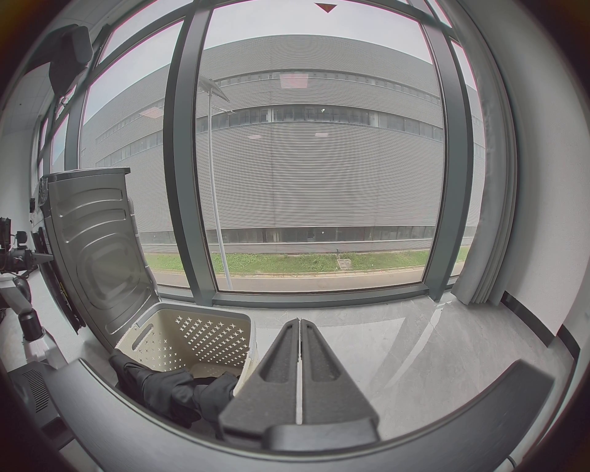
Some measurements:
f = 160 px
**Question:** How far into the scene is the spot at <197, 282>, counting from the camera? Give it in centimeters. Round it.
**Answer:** approx. 74cm

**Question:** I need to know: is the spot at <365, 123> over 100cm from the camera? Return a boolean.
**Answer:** false

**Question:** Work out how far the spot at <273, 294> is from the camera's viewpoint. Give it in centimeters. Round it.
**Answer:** approx. 94cm

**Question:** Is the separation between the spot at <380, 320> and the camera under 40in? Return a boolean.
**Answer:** true

